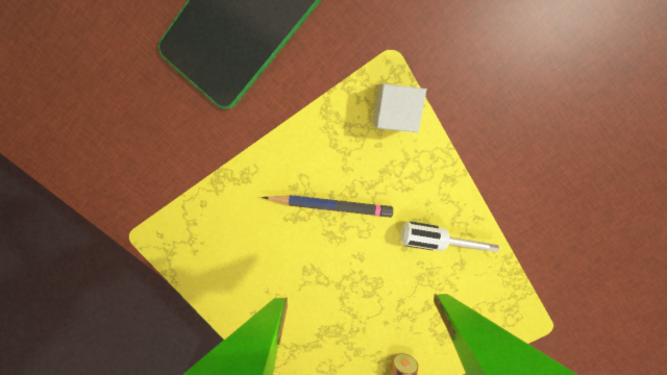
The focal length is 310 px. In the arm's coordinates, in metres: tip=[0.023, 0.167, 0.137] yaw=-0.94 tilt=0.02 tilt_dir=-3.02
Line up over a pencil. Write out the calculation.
Pencil: pixel (334, 205)
Where the gripper would land: (348, 195)
Gap right in the image ≈ -0.014 m
Gap up in the image ≈ -0.005 m
Image right, in the arm's axes = (cos(yaw), sin(yaw)) = (cos(-0.94), sin(-0.94)) = (0.590, -0.808)
Image up, in the arm's axes = (-sin(yaw), cos(yaw)) = (0.808, 0.590)
Move = gap right × image right + gap up × image up = -0.014 × (0.590, -0.808) + (-0.005) × (0.808, 0.590) = (-0.012, 0.008) m
New position = tip + move = (0.023, 0.167) + (-0.012, 0.008) = (0.011, 0.175) m
Distance to move = √((-0.012)² + 0.008²) = 0.014 m
Lined up already (within 0.02 m)? 0.014 < 0.02, so yes
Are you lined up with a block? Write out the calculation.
Block: pixel (398, 107)
Where the gripper would land: (348, 195)
Gap right in the image ≈ 0.035 m
Gap up in the image ≈ 0.077 m
Image right, in the arm's axes = (cos(yaw), sin(yaw)) = (cos(-0.94), sin(-0.94)) = (0.590, -0.808)
Image up, in the arm's axes = (-sin(yaw), cos(yaw)) = (0.808, 0.590)
Move = gap right × image right + gap up × image up = 0.035 × (0.590, -0.808) + 0.077 × (0.808, 0.590) = (0.083, 0.017) m
New position = tip + move = (0.023, 0.167) + (0.083, 0.017) = (0.106, 0.184) m
Distance to move = √(0.083² + 0.017²) = 0.085 m
Lined up (within 0.02 m)? 0.085 ≥ 0.02, so no
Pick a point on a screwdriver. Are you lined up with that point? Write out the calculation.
Screwdriver: pixel (437, 239)
Where the gripper would land: (348, 195)
Gap right in the image ≈ 0.075 m
Gap up in the image ≈ -0.033 m
Image right, in the arm's axes = (cos(yaw), sin(yaw)) = (cos(-0.94), sin(-0.94)) = (0.590, -0.808)
Image up, in the arm's axes = (-sin(yaw), cos(yaw)) = (0.808, 0.590)
Move = gap right × image right + gap up × image up = 0.075 × (0.590, -0.808) + (-0.033) × (0.808, 0.590) = (0.018, -0.080) m
New position = tip + move = (0.023, 0.167) + (0.018, -0.080) = (0.041, 0.087) m
Distance to move = √(0.018² + (-0.080)²) = 0.082 m
Lined up (within 0.02 m)? 0.082 ≥ 0.02, so no
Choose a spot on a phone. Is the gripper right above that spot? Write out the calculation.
Phone: pixel (230, 42)
Where the gripper would land: (348, 195)
Gap right in the image ≈ -0.087 m
Gap up in the image ≈ 0.127 m
Image right, in the arm's axes = (cos(yaw), sin(yaw)) = (cos(-0.94), sin(-0.94)) = (0.590, -0.808)
Image up, in the arm's axes = (-sin(yaw), cos(yaw)) = (0.808, 0.590)
Move = gap right × image right + gap up × image up = -0.087 × (0.590, -0.808) + 0.127 × (0.808, 0.590) = (0.051, 0.145) m
New position = tip + move = (0.023, 0.167) + (0.051, 0.145) = (0.074, 0.312) m
Distance to move = √(0.051² + 0.145²) = 0.154 m
Lined up (within 0.02 m)? 0.154 ≥ 0.02, so no
